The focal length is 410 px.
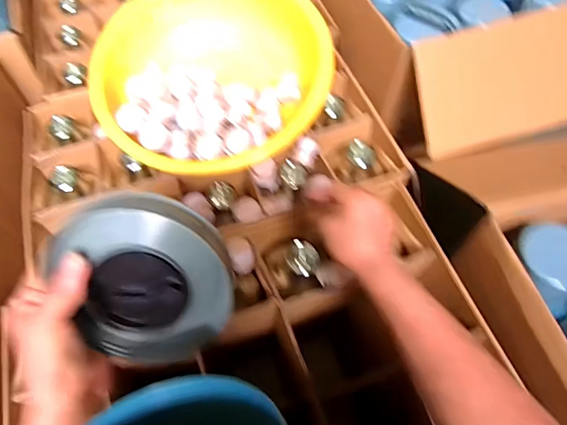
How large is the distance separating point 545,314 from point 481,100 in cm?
59.7

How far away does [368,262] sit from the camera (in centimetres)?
41.1

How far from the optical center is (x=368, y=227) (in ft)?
1.377

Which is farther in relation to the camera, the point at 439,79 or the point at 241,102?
the point at 439,79

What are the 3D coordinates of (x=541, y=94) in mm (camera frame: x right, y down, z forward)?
(513, -238, 893)

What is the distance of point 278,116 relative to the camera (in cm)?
64.2

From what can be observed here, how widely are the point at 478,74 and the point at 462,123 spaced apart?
0.111 m

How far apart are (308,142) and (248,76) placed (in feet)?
0.537

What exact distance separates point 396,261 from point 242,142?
0.282 meters

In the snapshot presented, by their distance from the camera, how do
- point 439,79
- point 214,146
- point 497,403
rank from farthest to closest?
point 439,79, point 214,146, point 497,403

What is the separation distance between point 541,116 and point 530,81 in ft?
0.255

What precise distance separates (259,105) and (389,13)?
0.332 meters

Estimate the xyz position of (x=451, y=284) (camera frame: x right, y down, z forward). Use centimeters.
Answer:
(22.4, 9.7, 58.7)

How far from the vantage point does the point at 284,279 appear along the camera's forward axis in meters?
0.610

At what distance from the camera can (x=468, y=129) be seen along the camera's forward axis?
3.253ft

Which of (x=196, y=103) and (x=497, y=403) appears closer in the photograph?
(x=497, y=403)

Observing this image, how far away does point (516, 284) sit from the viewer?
0.527 meters

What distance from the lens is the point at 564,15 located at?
809 millimetres

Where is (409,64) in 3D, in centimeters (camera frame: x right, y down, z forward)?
(20.7, -24.8, 71.3)

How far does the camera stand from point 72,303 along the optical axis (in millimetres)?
257

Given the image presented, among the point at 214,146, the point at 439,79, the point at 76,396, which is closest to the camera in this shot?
the point at 76,396

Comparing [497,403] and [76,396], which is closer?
[76,396]

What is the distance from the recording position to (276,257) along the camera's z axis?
624 mm
